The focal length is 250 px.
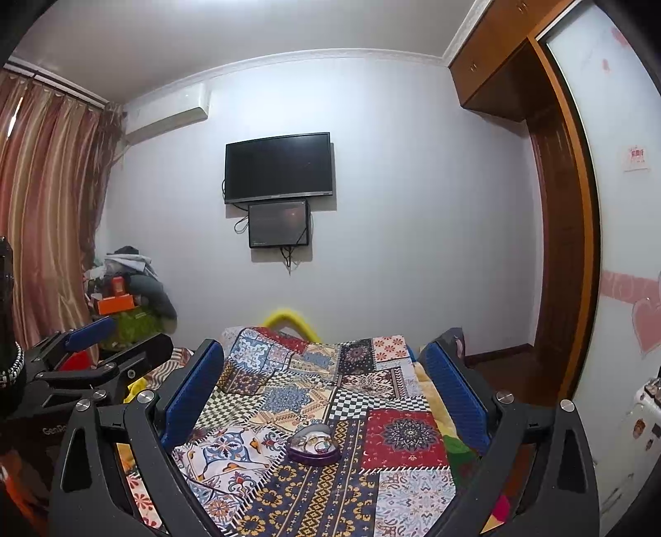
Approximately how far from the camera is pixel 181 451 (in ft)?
1.080

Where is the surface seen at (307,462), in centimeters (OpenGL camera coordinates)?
(-2.5, -33.7, -36.4)

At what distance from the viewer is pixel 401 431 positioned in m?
0.422

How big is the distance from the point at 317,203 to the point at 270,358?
42.36 inches

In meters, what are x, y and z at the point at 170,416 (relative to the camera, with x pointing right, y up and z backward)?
(-0.057, -0.054, -0.073)

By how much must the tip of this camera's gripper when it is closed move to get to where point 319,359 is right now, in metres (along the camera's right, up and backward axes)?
(-0.013, -0.299, -0.826)

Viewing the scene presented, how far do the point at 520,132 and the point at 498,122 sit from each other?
0.261 metres

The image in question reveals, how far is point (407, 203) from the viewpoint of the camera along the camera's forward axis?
157.8 cm

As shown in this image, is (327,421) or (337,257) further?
(337,257)

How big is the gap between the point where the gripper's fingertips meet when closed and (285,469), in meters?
0.389

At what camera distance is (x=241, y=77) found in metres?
1.521

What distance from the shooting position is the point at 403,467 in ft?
1.045

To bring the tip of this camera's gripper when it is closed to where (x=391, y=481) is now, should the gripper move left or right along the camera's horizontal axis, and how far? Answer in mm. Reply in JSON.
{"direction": "right", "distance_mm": 107}

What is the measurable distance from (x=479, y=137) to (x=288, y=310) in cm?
193.8

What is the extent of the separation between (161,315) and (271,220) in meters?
1.131

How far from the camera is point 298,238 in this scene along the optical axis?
5.148 feet

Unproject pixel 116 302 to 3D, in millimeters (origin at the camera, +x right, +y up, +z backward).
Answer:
(-1341, -189, -1258)

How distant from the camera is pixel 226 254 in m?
1.673

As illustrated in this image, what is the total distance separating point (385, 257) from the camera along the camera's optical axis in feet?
5.321

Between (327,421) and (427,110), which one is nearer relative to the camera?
(327,421)

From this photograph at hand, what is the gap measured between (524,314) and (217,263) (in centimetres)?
244.0

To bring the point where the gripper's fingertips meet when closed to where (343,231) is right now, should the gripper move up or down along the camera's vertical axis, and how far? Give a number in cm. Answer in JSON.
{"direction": "up", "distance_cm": 30.3}

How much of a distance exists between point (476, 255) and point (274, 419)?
66.62 inches

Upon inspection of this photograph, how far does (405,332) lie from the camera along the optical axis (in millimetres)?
1668
